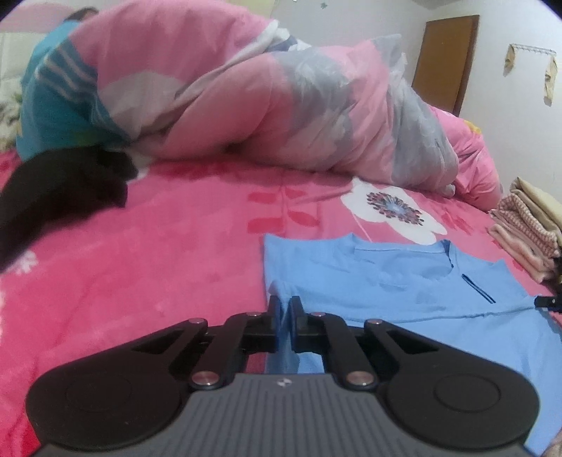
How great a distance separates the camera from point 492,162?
0.69 m

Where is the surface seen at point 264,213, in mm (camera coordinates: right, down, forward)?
(-24, -36, 351)

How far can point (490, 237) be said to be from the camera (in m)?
0.53

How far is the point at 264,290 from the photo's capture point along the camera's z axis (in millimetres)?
218

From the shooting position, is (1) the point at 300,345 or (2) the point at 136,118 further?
(2) the point at 136,118

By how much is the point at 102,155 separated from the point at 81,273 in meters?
0.26

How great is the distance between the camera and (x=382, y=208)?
1.572 feet

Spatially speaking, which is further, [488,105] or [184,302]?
[488,105]

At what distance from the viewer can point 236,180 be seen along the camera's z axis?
16.28 inches

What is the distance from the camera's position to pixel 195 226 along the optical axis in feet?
0.92

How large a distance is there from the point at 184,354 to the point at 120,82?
1.282 feet

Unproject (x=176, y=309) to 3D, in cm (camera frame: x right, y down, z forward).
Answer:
(-7.6, 5.0, 17.5)

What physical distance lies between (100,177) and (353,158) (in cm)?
45.9

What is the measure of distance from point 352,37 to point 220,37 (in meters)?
2.52

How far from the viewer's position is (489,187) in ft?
2.24

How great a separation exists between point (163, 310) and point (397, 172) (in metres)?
0.59

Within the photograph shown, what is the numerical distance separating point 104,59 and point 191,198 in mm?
252

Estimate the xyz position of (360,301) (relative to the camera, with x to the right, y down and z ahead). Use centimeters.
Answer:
(7.3, 5.7, 23.2)

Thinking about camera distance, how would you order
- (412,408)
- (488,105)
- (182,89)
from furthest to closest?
(488,105), (182,89), (412,408)

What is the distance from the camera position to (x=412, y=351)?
0.07 m

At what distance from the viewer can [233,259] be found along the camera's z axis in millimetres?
244

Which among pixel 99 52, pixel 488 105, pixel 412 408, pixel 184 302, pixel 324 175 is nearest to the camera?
pixel 412 408

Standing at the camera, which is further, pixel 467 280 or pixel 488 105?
pixel 488 105
